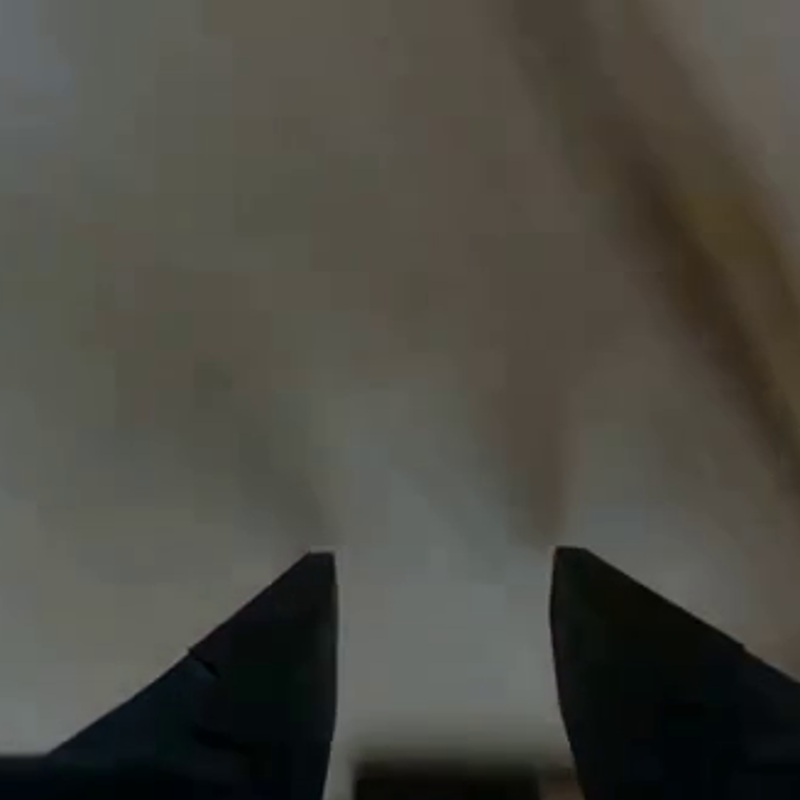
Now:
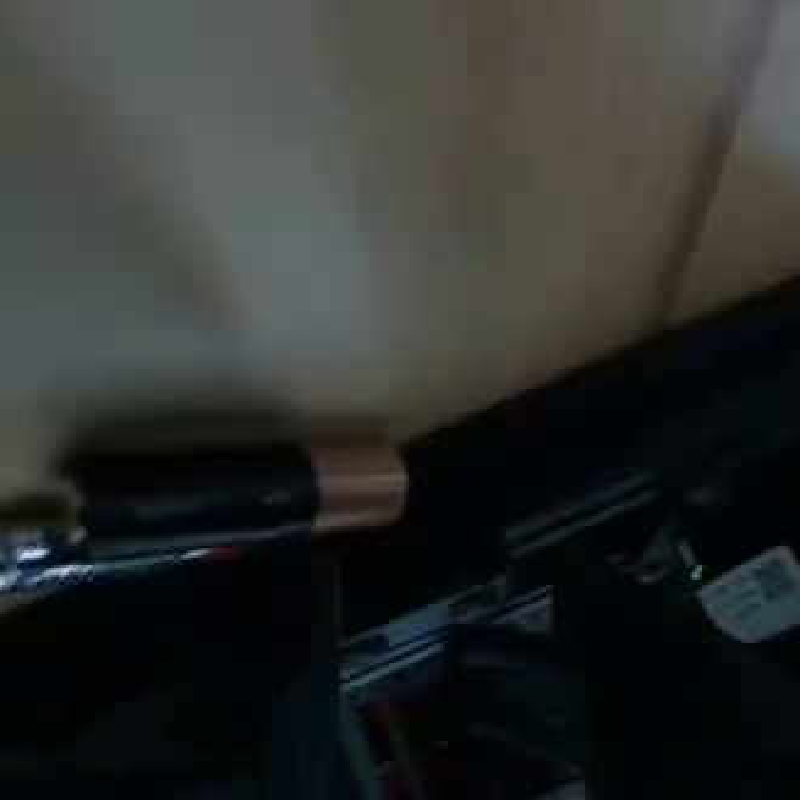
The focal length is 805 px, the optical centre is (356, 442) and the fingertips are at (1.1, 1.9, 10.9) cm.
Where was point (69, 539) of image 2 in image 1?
out of view
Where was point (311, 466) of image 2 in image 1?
[539, 799]
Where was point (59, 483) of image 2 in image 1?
[356, 790]
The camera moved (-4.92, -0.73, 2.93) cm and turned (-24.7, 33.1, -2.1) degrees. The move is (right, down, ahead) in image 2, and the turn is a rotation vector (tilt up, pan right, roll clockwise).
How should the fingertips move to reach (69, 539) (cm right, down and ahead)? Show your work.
Match in image 1: out of view, so can't triangulate
Depth by eye ~ 10.1 cm
Right of the camera = (x - centre x) * depth / focal length = (69 - 356) * 10.1 / 805 = -3.6 cm
Down from the camera = (y - centre y) * depth / focal length = (539 - 442) * 10.1 / 805 = 1.2 cm
Offset = (right, down, depth) - fingertips = (-3.6, 1.2, 10.1) - (1.1, 1.9, 10.9) = (-4.7, -0.7, -0.8) cm
Is that point where the fingertips would close? maybe
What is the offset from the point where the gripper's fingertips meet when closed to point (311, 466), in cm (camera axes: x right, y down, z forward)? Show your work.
Match in image 1: (539, 799)
Lens distortion: small
Without the rotation = (539, 799) rotated by (24.7, -33.1, 2.1) degrees = (49, 426)
Shift in x = 49 - 311 = -262 px
Pixels from centre = 49 - 356 = -307 px
Depth = (focal length * move right - pixels from centre * move ahead) / shift = (805 * (-4.92) - (-307) * 2.93) / (-262) = (-3960.6 - (-899.51)) / (-262) = -3061.09 / (-262) = 11.7 cm
Right of the camera = (x - centre x) * depth / focal length = (311 - 356) * 11.7 / 805 = -0.7 cm
Down from the camera = (y - centre y) * depth / focal length = (466 - 442) * 11.7 / 805 = 0.3 cm
Offset = (right, down, depth) - fingertips = (-0.7, 0.3, 11.7) - (1.1, 1.9, 10.9) = (-1.8, -1.6, 0.8) cm
Is that point where the fingertips would close? maybe
